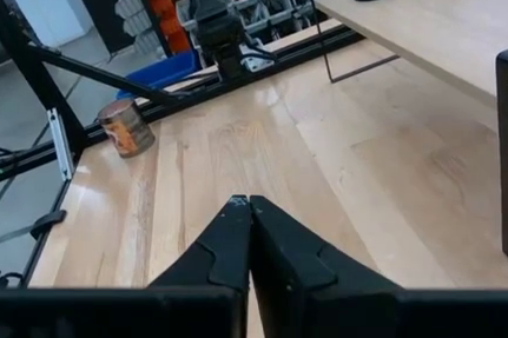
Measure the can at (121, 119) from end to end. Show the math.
Real span ≈ 10.6 cm
Edge pixels: (111, 102), (140, 152)
Apparent span = √((140 − 111)² + (152 − 102)²) = 58 px
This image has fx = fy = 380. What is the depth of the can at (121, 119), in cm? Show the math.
Depth = focal length × real span ÷ apparent span = 380 × 10.6 ÷ 58 = 69.4 cm
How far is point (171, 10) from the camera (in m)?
2.84
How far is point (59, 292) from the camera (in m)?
0.04
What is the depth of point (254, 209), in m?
0.10
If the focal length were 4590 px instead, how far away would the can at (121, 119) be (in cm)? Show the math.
Depth = focal length × real span ÷ apparent span = 4590 × 10.6 ÷ 58 = 838.9 cm
